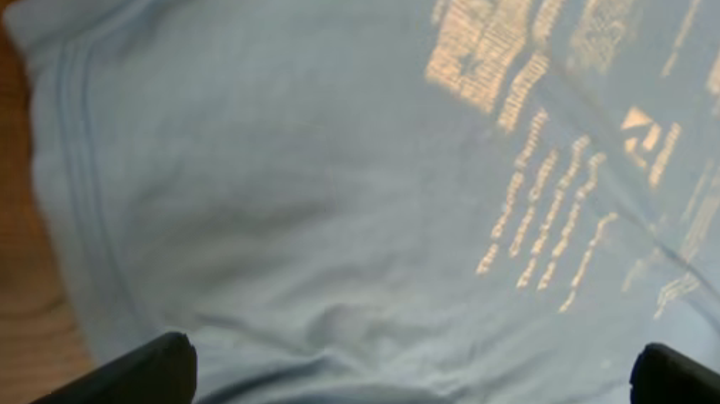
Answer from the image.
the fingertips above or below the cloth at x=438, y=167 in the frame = Below.
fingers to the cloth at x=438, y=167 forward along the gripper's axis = 176 mm.
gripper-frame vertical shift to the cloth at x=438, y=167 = 31 mm down.
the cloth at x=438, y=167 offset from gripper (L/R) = 12 mm to the right.
